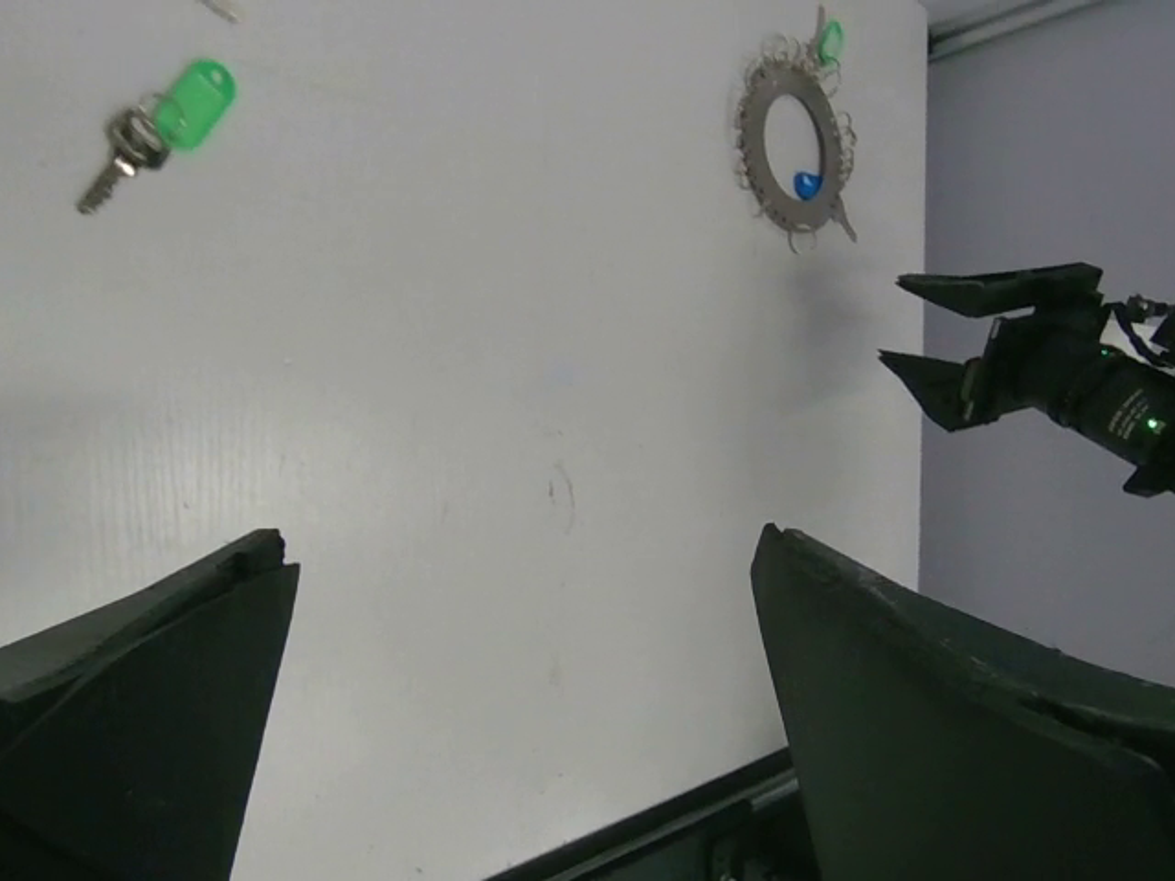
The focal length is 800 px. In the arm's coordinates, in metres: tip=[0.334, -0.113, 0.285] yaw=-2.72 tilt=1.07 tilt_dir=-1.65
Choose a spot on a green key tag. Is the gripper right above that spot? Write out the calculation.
Green key tag: at (190, 109)
Going straight down, the gripper lands at: (144, 493)
Gap right in the image: about 0.015 m
Gap up in the image: about 0.173 m
Image right, in the arm's axes = (cos(yaw), sin(yaw)) = (cos(-2.72), sin(-2.72)) = (-0.912, -0.409)
Image up, in the arm's axes = (-sin(yaw), cos(yaw)) = (0.409, -0.912)
Move = gap right * image right + gap up * image up = 0.015 * (-0.912, -0.409) + 0.173 * (0.409, -0.912) = (0.057, -0.164) m
New position = tip + move = (0.334, -0.113) + (0.057, -0.164) = (0.391, -0.277) m
Distance to move = sqrt(0.057^2 + (-0.164)^2) = 0.174 m
Lined up (within 0.02 m)? 0.174 >= 0.02, so no
